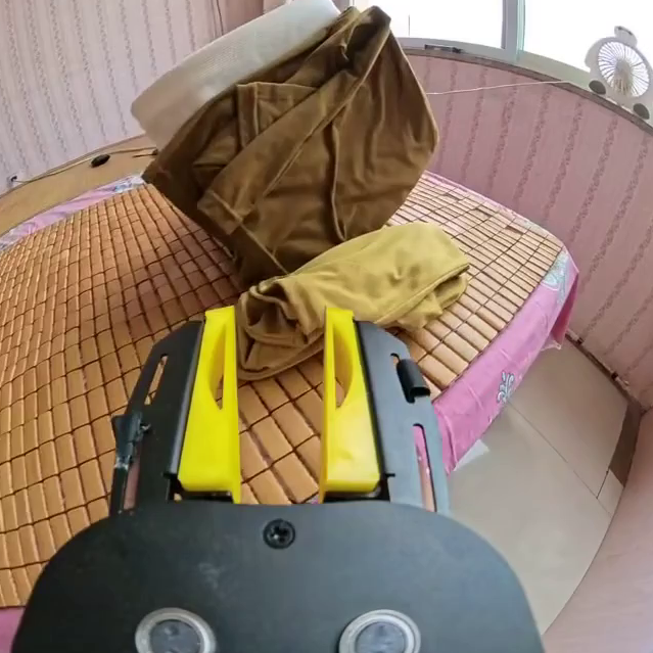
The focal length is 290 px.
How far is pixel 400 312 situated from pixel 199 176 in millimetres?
220

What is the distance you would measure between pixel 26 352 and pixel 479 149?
1.428 metres

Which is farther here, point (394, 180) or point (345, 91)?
point (394, 180)

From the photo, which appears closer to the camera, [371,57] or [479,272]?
[371,57]

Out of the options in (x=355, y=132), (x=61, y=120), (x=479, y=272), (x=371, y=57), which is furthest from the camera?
(x=61, y=120)

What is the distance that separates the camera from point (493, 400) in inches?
11.10

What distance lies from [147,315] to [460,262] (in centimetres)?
39.2

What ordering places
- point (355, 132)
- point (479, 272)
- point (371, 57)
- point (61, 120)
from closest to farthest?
point (371, 57), point (355, 132), point (479, 272), point (61, 120)

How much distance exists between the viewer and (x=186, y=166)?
0.199 m

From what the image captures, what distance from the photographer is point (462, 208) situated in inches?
20.61

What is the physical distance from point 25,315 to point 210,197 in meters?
0.396

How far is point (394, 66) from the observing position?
0.235 metres

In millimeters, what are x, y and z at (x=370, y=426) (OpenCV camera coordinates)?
(12, 27, 74)

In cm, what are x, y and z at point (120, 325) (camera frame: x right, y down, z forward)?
(-25.8, 0.2, 30.0)

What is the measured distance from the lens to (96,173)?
0.751 m

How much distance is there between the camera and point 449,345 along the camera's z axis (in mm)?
302

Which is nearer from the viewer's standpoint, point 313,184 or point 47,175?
point 313,184

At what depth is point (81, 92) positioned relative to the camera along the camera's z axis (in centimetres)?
83.6

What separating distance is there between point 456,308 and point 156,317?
1.219 feet

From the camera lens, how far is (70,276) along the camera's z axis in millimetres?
352

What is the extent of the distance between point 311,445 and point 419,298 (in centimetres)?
17.2

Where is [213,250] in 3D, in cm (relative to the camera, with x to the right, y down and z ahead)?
(-17.2, -11.6, 40.4)

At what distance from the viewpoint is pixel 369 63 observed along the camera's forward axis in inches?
8.19
